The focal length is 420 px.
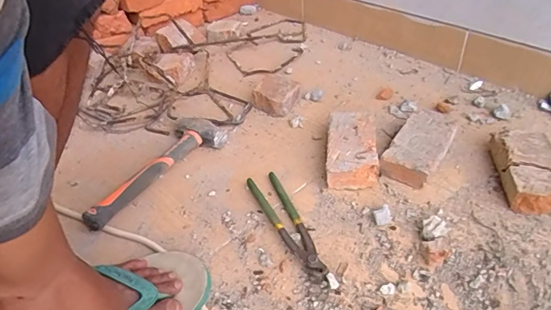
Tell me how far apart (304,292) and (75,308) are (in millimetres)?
288

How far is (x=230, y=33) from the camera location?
3.564 ft

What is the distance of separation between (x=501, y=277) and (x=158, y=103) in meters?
0.698

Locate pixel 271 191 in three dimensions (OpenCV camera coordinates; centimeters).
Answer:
(-0.5, 5.9, 67.8)

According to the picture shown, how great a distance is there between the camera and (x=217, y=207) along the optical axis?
0.665 m

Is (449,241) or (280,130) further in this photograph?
(280,130)

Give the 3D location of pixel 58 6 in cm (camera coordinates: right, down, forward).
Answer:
(-14.9, -10.2, 29.3)

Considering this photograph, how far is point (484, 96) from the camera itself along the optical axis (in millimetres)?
837

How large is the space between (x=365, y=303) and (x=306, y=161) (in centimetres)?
28.2

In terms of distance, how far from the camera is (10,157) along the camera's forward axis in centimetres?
26.4

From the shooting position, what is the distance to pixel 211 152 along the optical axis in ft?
2.533

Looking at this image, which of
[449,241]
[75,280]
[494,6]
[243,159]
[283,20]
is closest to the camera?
[75,280]

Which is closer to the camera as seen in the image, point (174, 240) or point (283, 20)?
point (174, 240)

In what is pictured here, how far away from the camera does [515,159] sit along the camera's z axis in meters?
0.627

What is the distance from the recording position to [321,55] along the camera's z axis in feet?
3.364

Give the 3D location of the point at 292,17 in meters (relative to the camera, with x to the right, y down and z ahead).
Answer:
(0.048, -0.394, 1.189)

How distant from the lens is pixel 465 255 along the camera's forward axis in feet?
1.826

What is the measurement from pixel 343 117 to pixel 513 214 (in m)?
0.314

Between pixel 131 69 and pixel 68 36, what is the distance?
73.7 cm

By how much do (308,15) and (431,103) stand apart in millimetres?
480

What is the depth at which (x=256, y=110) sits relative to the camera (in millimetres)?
858

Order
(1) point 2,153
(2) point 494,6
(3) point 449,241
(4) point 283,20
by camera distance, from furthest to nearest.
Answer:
(4) point 283,20 > (2) point 494,6 > (3) point 449,241 > (1) point 2,153

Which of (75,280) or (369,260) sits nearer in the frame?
(75,280)
